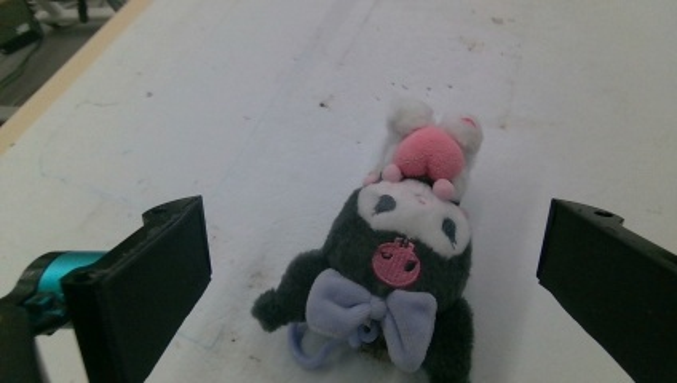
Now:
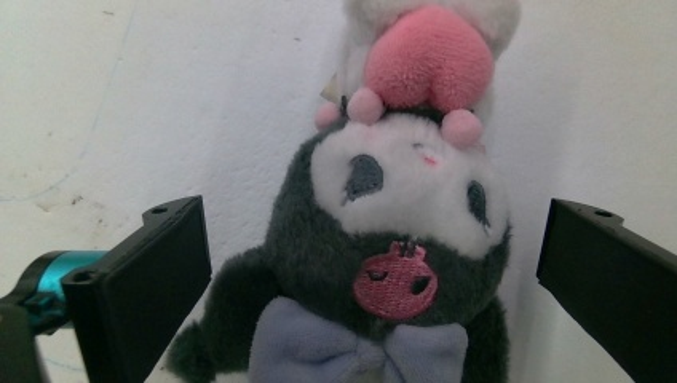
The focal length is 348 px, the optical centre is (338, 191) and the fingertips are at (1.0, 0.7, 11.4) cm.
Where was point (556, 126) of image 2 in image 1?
[524, 209]
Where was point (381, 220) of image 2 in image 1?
[391, 224]
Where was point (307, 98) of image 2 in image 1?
[360, 177]
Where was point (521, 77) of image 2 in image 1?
[501, 178]
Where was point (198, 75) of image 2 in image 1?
[293, 157]
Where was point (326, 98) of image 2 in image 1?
[371, 174]
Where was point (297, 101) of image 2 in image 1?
[353, 178]
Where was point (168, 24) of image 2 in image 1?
[281, 127]
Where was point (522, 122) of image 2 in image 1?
[501, 205]
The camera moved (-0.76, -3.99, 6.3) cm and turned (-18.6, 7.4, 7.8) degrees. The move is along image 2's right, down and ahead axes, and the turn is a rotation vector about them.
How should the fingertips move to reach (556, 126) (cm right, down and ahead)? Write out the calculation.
In image 1: (524, 209)
Lens distortion: small
With the camera's turn undone = (524, 209) rotated by (18.6, -7.4, -7.8) degrees = (470, 73)
Shift in x = 470 - 556 = -86 px
Pixels from centre = 470 - 338 = 132 px
Depth = (focal length * move right - pixels from centre * move ahead) / shift = (348 * (-0.76) - 132 * 6.3) / (-86) = (-264.48 - 831.6) / (-86) = -1096.08 / (-86) = 12.7 cm
Right of the camera = (x - centre x) * depth / focal length = (556 - 338) * 12.7 / 348 = 8.0 cm
Down from the camera = (y - centre y) * depth / focal length = (126 - 191) * 12.7 / 348 = -2.4 cm
Offset = (right, down, depth) - fingertips = (8.0, -2.4, 12.7) - (1.0, 0.7, 11.4) = (7.0, -3.1, 1.3) cm
Is that point where the fingertips would close? no
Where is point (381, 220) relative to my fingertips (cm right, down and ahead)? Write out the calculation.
In image 1: (391, 224)
Lens distortion: small
With the camera's turn undone = (391, 224) rotated by (18.6, -7.4, -7.8) degrees = (342, 105)
Shift in y = 105 - 220 = -115 px
Pixels from centre = 105 - 191 = -86 px
Depth = (focal length * move down - pixels from centre * move ahead) / shift = (348 * (-3.99) - (-86) * 6.3) / (-115) = (-1388.52 - (-541.8)) / (-115) = -846.72 / (-115) = 7.4 cm
Right of the camera = (x - centre x) * depth / focal length = (381 - 338) * 7.4 / 348 = 0.9 cm
Down from the camera = (y - centre y) * depth / focal length = (220 - 191) * 7.4 / 348 = 0.6 cm
Offset = (right, down, depth) - fingertips = (0.9, 0.6, 7.4) - (1.0, 0.7, 11.4) = (-0.1, -0.1, -4.0) cm
Is that point where the fingertips would close? maybe
